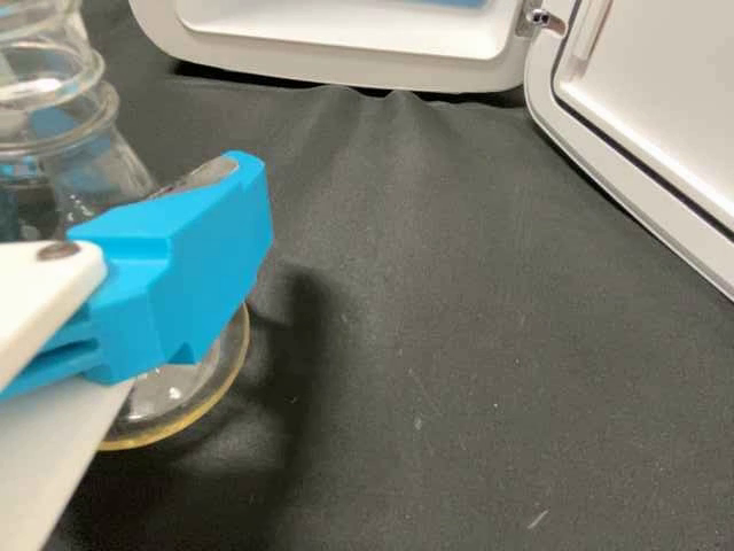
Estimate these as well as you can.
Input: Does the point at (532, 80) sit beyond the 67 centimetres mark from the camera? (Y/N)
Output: N.
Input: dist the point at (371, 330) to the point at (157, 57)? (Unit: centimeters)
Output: 28.1 centimetres.
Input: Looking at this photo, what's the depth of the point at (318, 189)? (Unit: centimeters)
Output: 27.3 centimetres.
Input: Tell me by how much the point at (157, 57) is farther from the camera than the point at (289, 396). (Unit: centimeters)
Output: 17.7 centimetres.
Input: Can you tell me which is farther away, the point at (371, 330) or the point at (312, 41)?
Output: The point at (312, 41).
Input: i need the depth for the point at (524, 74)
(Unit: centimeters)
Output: 32.1 centimetres.
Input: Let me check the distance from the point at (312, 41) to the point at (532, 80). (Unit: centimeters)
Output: 14.3 centimetres.
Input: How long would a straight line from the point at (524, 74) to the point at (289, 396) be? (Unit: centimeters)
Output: 25.5 centimetres.
